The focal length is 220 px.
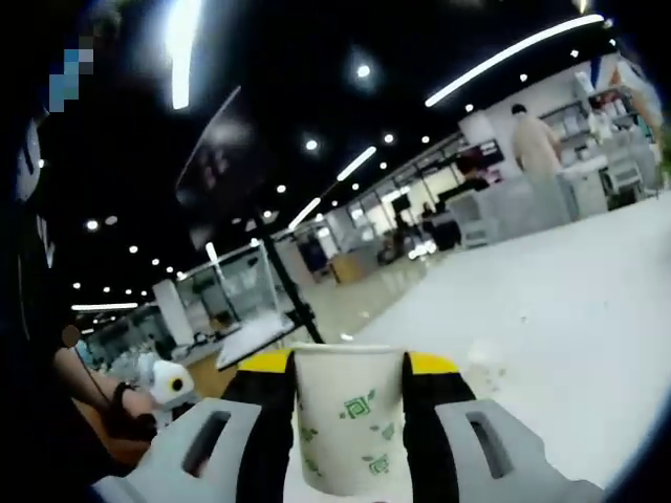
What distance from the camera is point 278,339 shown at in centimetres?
56.1

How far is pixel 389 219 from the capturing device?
5219 mm

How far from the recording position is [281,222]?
523.4 centimetres

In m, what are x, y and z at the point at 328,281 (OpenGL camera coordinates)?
(-0.452, -0.646, -5.412)

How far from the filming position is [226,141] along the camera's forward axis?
0.531 meters

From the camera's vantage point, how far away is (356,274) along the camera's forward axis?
17.183 ft

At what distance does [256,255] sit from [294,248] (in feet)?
3.279

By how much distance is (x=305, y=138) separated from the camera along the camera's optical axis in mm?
3062

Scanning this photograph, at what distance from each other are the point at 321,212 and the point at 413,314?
188.93 inches

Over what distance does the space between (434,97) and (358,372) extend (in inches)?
145.71

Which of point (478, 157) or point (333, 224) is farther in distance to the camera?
point (333, 224)

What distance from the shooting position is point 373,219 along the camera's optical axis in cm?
532.3

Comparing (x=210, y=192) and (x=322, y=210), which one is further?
(x=322, y=210)

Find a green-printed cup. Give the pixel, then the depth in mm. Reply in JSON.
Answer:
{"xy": [349, 417], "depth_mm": 91}

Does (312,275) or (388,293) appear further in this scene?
(312,275)

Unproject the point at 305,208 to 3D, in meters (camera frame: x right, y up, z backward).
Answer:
(-0.987, 1.118, -5.145)

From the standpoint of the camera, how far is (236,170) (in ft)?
1.777

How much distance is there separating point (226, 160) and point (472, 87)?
4567 millimetres
